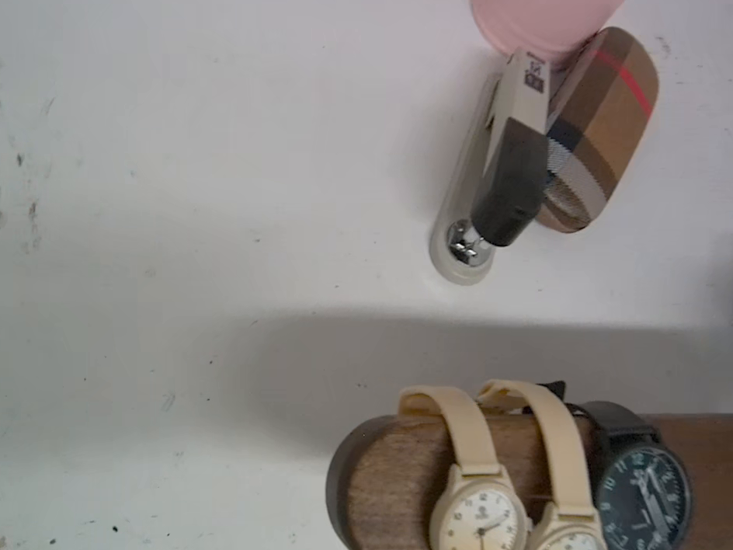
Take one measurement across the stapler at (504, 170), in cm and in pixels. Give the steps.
True size ≈ 14.4 cm
Endpoints: (463, 284), (544, 61)
Size in pixels = √((544 − 463)² + (284 − 61)²) = 237 px
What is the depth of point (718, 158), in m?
0.394
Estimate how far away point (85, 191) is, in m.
0.266
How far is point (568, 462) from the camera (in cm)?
17.5
